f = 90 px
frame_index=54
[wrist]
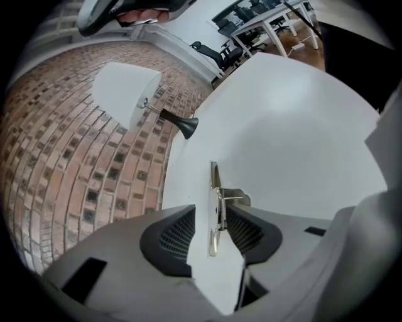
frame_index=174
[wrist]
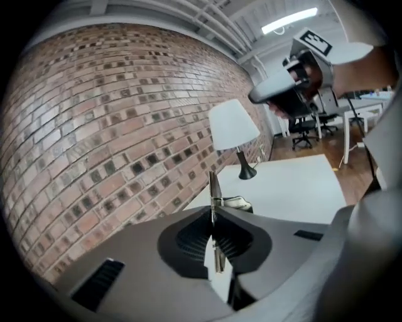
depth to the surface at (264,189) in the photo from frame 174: 308 mm.
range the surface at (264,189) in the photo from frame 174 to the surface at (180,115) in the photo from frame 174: 551 mm.
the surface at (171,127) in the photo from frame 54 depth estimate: 619 mm.
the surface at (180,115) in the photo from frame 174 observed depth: 511 mm.
